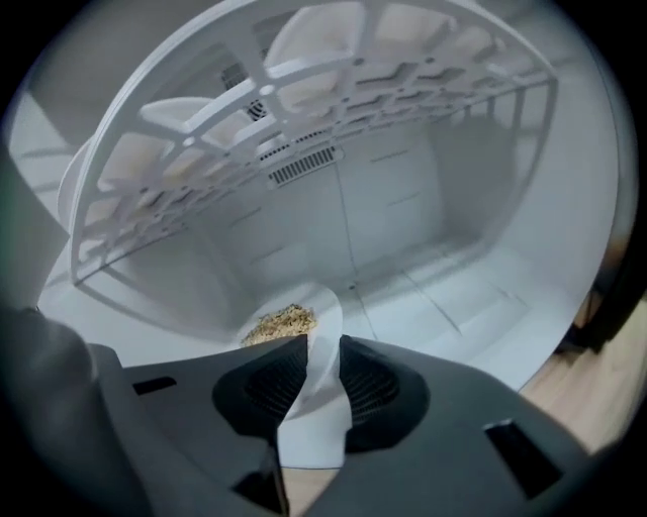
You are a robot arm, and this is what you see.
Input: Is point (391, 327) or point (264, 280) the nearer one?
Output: Point (391, 327)
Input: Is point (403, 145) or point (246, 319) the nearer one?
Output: Point (403, 145)
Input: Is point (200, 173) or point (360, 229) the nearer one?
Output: Point (200, 173)
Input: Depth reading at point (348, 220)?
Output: About 7.6 inches
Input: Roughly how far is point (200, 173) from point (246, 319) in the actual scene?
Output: About 7.9 inches
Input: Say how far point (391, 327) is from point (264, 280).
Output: About 7.2 inches
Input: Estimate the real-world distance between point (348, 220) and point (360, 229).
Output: About 0.8 inches
